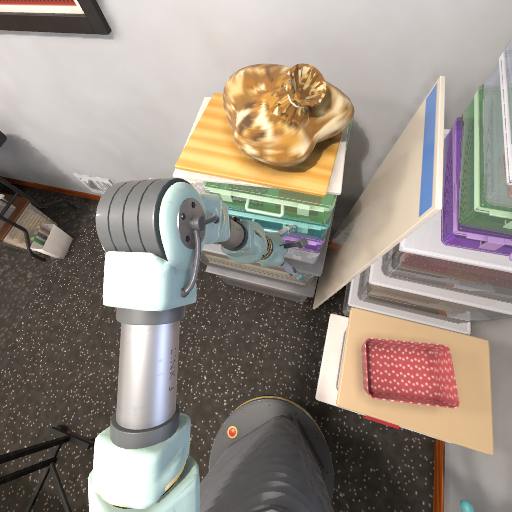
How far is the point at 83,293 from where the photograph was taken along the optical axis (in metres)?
1.856

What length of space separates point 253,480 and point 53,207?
2.536 m

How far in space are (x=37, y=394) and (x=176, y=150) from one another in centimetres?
170.4

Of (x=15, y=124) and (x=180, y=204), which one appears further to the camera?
(x=15, y=124)

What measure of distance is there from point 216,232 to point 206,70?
2.694 feet

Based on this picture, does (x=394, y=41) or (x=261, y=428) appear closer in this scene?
(x=394, y=41)

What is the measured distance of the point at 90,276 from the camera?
1904 mm

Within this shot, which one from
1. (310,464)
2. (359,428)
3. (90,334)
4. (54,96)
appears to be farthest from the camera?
(90,334)

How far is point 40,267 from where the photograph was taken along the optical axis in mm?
1982

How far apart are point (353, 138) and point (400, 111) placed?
6.78 inches

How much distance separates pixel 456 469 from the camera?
113.7cm

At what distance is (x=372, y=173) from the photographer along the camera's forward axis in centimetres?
110.8

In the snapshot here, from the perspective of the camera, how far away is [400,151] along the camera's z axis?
32.68 inches

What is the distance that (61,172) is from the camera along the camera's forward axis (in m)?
1.920

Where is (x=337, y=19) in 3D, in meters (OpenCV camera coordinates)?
(0.210, -0.608, 0.674)

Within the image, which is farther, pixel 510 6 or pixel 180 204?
pixel 510 6

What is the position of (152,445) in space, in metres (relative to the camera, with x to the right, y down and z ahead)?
(-0.101, 0.184, 0.254)

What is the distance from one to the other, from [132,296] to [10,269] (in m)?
2.489

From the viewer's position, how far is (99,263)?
193.9 centimetres

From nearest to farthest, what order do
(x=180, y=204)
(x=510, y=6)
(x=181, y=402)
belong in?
(x=180, y=204) → (x=510, y=6) → (x=181, y=402)

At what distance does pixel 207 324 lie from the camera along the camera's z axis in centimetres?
167.2

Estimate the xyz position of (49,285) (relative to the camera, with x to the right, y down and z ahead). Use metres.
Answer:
(-1.507, 0.215, 1.912)

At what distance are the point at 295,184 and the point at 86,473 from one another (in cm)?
186.1
